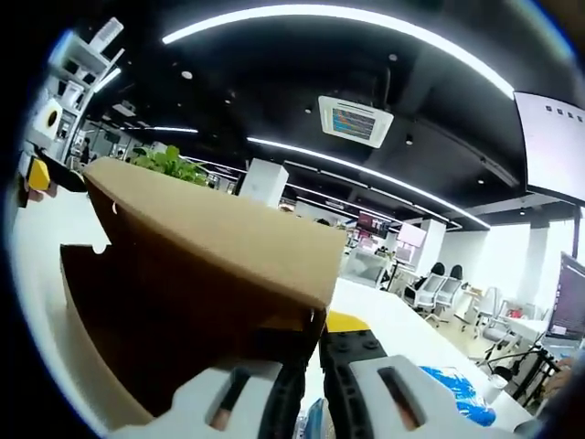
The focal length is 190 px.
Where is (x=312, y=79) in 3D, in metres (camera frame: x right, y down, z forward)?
(0.046, -1.830, 1.946)

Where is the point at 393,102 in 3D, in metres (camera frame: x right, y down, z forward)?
(1.092, -1.545, 1.945)

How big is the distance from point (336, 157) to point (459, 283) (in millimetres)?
3549

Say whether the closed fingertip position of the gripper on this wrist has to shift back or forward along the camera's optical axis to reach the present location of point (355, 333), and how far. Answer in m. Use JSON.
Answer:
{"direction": "back", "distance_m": 0.050}

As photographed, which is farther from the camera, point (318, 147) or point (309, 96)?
point (318, 147)

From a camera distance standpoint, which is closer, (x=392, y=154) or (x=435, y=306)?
(x=435, y=306)

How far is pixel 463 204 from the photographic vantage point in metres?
3.665

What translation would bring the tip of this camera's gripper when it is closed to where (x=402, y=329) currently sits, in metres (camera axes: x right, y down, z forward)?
(0.286, 0.282, 0.360)

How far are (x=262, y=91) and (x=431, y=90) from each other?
7.752 feet

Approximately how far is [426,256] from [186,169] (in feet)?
19.759

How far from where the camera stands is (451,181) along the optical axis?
3.074m

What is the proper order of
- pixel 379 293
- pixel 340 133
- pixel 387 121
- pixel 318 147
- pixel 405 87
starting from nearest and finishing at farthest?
pixel 379 293, pixel 405 87, pixel 387 121, pixel 340 133, pixel 318 147

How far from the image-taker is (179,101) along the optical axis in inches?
110.47

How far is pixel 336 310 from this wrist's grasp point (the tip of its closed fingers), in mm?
461

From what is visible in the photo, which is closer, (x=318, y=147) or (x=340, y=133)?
(x=340, y=133)

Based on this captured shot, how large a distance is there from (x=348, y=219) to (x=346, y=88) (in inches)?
162.71

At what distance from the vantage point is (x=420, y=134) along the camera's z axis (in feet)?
7.560

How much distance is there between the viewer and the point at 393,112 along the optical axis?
2105mm

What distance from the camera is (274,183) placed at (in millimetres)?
5456

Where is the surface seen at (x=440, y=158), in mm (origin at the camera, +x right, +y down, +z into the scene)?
(2257, -1105, 2604)

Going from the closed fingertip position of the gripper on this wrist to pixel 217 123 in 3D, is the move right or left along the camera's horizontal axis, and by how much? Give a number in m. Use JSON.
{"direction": "left", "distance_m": 2.120}

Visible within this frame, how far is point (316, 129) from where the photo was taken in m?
3.156

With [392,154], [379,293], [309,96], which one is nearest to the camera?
[379,293]

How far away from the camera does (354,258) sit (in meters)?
2.227

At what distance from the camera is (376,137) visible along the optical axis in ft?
8.134

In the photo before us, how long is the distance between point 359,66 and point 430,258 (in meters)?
5.414

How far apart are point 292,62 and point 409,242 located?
11.290ft
